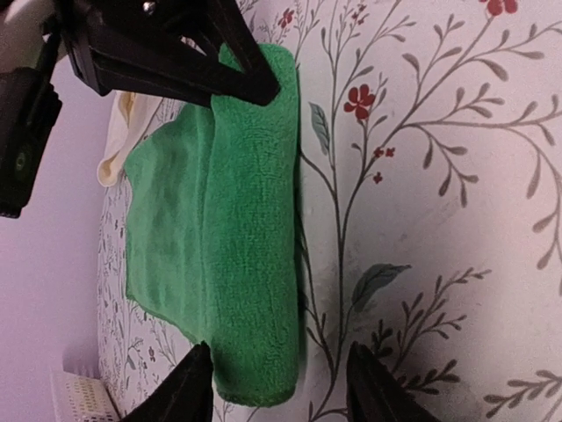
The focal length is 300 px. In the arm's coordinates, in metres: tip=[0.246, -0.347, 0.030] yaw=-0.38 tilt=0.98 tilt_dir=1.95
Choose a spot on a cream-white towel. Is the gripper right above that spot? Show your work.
Cream-white towel: at (119, 149)
Spot straight below the gripper: (295, 353)
Offset right in the picture ~ -0.349 m
Offset up in the picture ~ 0.192 m
Picture right, in the arm's axes = (cos(yaw), sin(yaw)) = (cos(-0.38), sin(-0.38)) = (0.929, -0.371)
Picture up, in the arm's axes = (-sin(yaw), cos(yaw)) = (0.371, 0.929)
Move = offset right * picture right + offset up * picture up = -0.349 * (0.929, -0.371) + 0.192 * (0.371, 0.929) = (-0.253, 0.308) m
Target = tip + move = (0.246, -0.347) + (-0.253, 0.308) = (-0.007, -0.039) m
Length of the move = sqrt((-0.253)**2 + 0.308**2) = 0.399 m
Lined up (within 0.02 m)? 0.399 >= 0.02, so no
